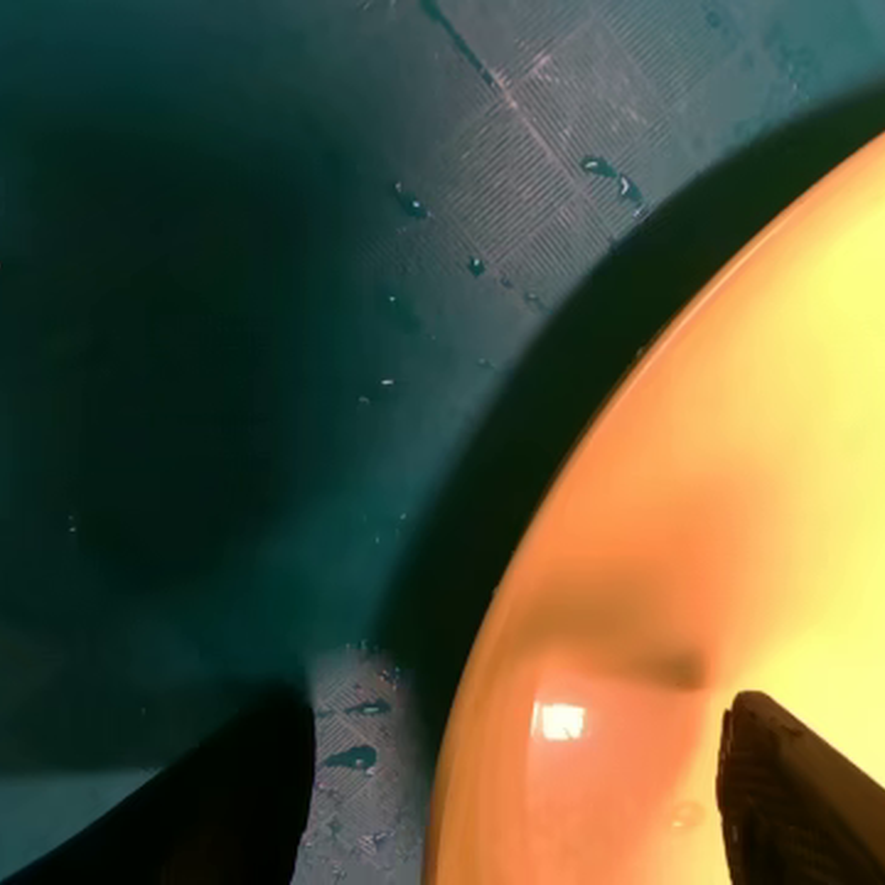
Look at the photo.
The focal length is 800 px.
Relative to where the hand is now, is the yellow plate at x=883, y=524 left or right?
Right
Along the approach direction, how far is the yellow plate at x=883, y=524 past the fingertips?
0.02 metres
